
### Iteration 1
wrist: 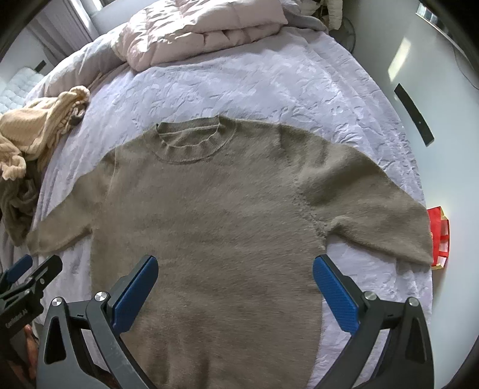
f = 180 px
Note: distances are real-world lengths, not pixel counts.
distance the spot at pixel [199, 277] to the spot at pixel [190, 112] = 303 millimetres.

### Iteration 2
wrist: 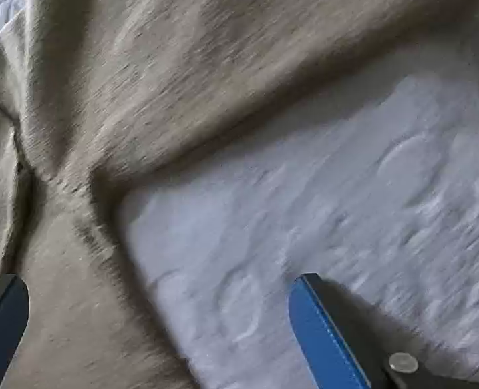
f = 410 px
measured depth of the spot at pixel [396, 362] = 82 millimetres.
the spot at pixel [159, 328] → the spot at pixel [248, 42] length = 128 millimetres.
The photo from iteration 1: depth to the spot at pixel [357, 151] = 244 millimetres.
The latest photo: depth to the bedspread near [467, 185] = 111 millimetres.
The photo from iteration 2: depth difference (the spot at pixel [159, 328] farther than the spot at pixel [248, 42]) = 29 millimetres.
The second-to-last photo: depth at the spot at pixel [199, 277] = 251 millimetres.
